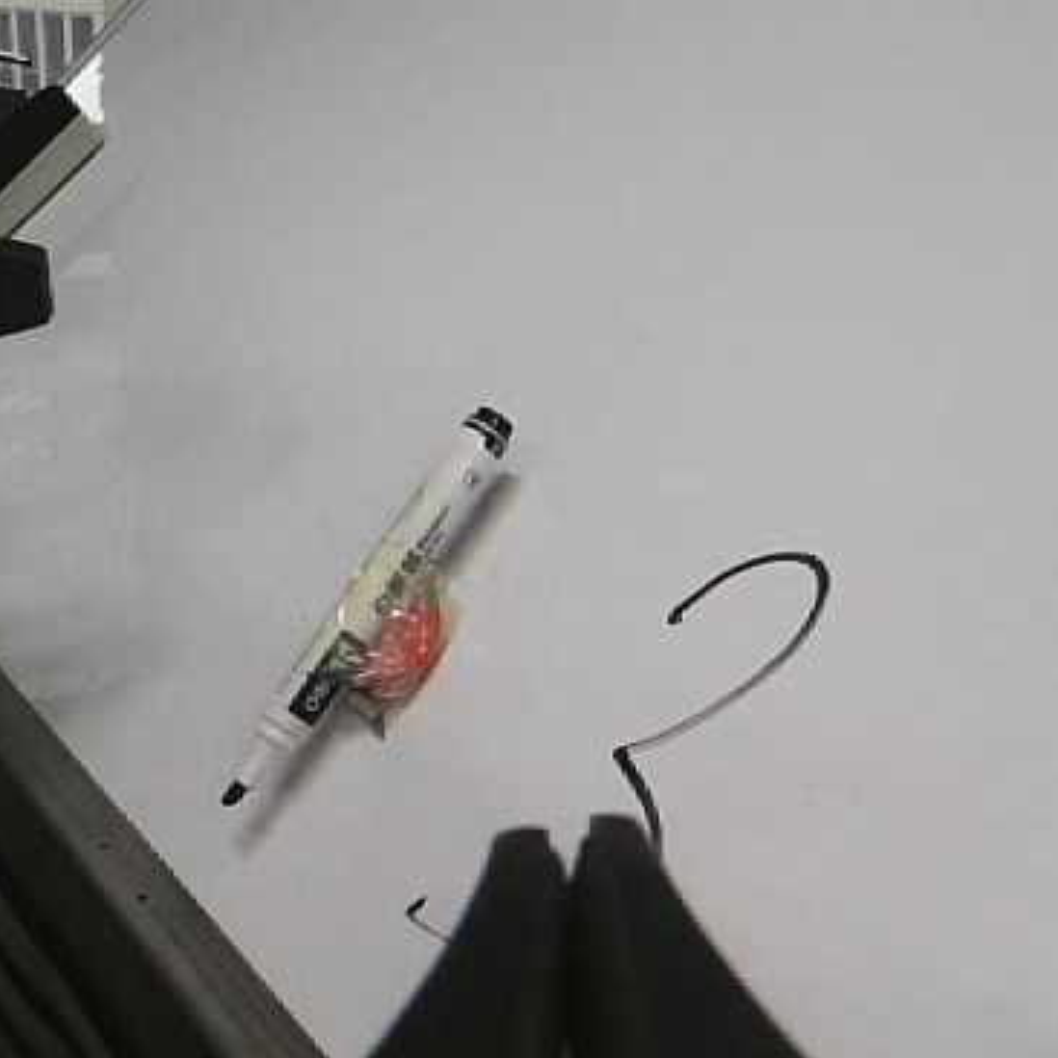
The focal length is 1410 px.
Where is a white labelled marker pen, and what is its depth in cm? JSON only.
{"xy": [429, 524], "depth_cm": 41.3}
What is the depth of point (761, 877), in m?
0.312
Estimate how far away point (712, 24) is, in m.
0.523
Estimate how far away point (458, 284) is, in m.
0.525
